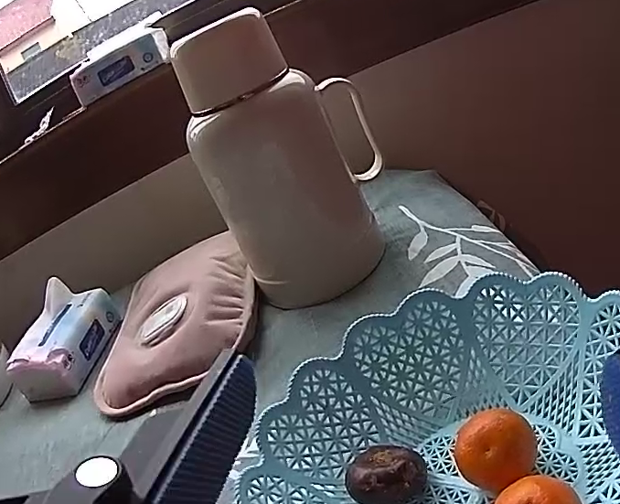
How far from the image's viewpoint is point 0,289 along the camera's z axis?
0.735m

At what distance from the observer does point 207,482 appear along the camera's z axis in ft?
0.331

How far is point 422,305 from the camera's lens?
32.3cm

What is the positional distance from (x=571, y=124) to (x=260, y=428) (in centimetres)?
66.1

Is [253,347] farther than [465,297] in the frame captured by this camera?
Yes

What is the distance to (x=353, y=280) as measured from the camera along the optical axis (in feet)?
1.575

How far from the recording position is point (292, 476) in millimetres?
281

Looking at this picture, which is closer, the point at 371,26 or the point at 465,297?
the point at 465,297

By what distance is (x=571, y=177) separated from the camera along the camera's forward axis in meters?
0.765

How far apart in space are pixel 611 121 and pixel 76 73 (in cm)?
75.7

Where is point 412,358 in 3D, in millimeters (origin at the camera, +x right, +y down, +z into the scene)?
(59, 63, 323)

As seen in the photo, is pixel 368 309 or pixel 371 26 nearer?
pixel 368 309

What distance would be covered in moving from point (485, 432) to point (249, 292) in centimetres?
30.3

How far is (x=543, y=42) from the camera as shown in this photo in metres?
0.685

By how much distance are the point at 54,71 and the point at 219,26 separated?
0.518 metres

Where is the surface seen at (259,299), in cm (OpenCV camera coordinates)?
(-4.8, 4.4, 52.8)

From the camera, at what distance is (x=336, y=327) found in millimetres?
429
